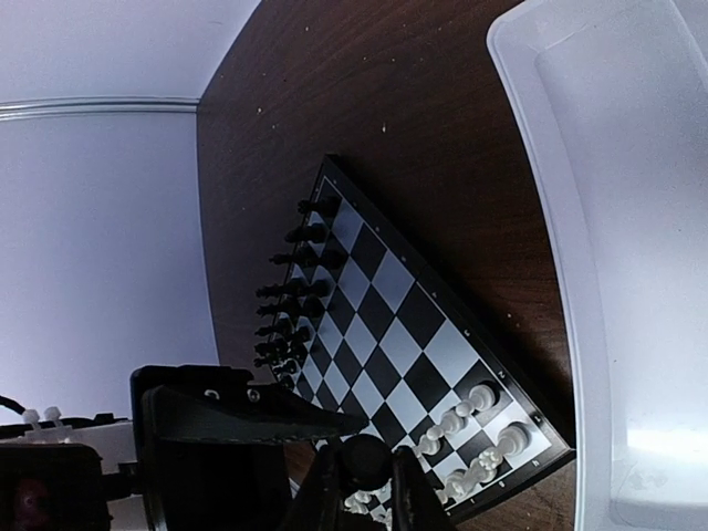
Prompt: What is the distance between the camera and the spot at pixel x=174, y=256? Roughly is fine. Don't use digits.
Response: Seventy-five centimetres

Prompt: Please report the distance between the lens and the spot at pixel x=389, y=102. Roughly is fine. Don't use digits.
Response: Twenty-six centimetres

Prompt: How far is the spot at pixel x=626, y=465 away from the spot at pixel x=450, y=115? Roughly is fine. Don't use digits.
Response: Twenty-two centimetres

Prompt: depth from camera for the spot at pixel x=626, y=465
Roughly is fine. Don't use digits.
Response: Fourteen centimetres

